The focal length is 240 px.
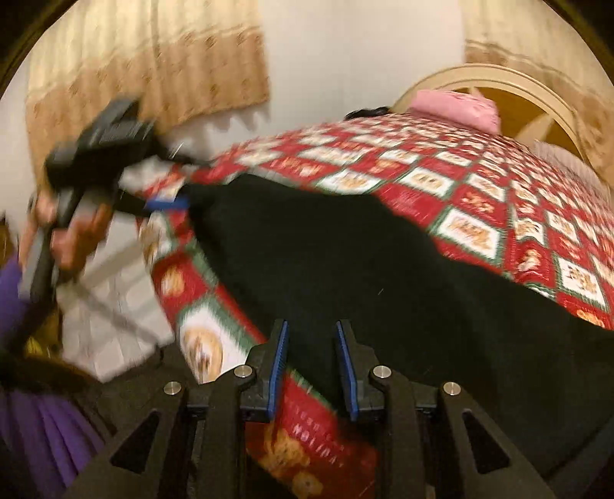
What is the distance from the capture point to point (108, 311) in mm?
923

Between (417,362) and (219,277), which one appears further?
(219,277)

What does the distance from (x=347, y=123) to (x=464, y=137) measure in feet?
1.65

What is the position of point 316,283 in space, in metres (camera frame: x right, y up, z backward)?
(0.005, -0.013, -0.160)

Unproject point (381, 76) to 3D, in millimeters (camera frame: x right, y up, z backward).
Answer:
(604, 1582, -1449)

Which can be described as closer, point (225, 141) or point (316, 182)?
point (316, 182)

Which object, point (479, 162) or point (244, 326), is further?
point (479, 162)

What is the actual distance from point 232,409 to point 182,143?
4.964 feet

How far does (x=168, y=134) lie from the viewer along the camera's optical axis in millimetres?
1037

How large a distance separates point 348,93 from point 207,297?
2302 mm

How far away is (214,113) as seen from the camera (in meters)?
1.16

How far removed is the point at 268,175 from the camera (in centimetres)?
37.6

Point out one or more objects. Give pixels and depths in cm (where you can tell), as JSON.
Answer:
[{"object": "pants", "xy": [364, 261]}, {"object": "quilt", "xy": [479, 199], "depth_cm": 28.5}, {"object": "purple sleeve", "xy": [34, 414]}]

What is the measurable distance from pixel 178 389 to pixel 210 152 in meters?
1.56

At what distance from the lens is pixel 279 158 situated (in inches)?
17.83

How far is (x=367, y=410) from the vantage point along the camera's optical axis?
0.06 m

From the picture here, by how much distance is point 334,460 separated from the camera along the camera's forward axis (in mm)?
89

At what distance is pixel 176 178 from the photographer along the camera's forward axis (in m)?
0.44
